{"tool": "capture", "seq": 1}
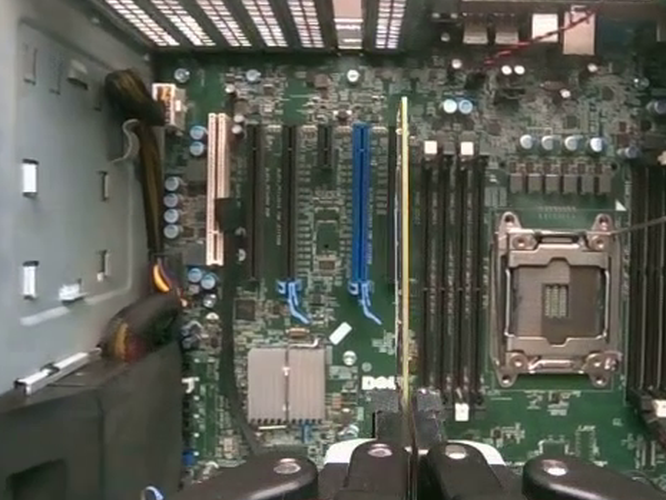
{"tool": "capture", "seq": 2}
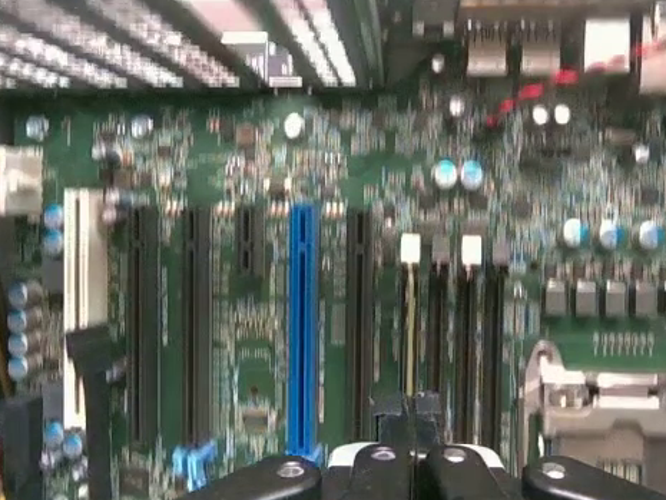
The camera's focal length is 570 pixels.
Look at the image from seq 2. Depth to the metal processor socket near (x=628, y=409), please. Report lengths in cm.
Roughly 19.4 centimeters.
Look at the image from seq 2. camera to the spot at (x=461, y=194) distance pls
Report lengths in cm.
Approximately 20.2 centimeters.
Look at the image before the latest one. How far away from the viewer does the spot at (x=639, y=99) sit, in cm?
Estimated at 31.7 centimeters.
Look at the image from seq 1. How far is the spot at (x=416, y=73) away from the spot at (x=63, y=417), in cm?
24.6 centimeters
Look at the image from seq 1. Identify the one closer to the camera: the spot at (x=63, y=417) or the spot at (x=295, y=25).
The spot at (x=63, y=417) sits closer.
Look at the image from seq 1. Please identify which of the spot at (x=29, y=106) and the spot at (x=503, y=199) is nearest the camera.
The spot at (x=29, y=106) is closest.
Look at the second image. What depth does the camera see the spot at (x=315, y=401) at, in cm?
It's 21.2 centimeters away.
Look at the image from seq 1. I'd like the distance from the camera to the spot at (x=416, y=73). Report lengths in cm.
About 32.4 centimeters.
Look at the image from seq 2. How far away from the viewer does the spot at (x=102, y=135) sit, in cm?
About 21.9 centimeters from the camera.
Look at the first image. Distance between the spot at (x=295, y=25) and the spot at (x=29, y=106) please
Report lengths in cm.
About 12.9 centimeters, straight-line.
